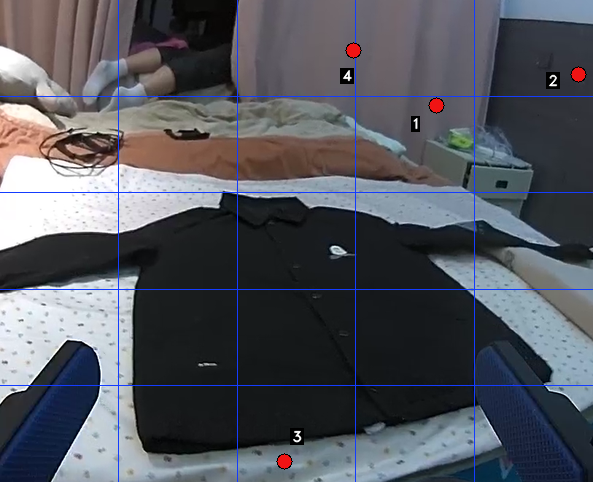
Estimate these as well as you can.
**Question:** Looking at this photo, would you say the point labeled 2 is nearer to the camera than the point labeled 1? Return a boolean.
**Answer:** True

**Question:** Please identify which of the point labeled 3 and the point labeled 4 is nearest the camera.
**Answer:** point labeled 3

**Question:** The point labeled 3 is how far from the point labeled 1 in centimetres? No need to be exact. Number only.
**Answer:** 205

